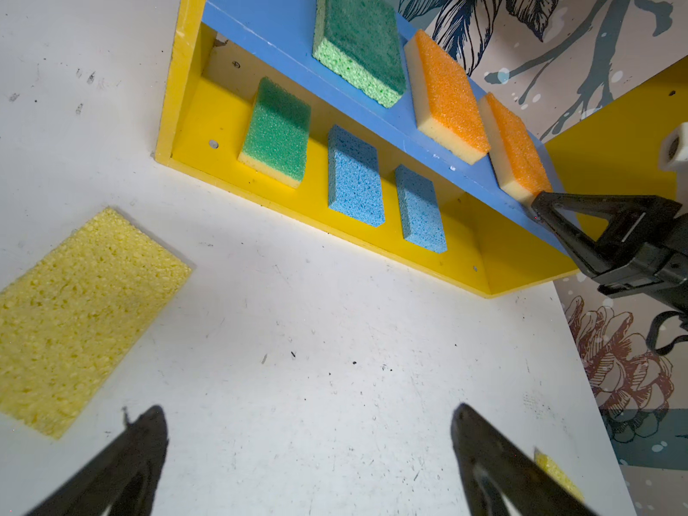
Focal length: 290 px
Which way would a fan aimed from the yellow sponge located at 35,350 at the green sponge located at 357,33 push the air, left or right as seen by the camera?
right
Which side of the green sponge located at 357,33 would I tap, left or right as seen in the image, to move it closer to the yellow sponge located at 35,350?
right
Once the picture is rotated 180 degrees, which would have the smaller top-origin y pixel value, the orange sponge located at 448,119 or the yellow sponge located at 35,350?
the yellow sponge
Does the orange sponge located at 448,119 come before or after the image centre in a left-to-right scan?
after
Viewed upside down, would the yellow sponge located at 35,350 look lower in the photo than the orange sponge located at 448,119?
no
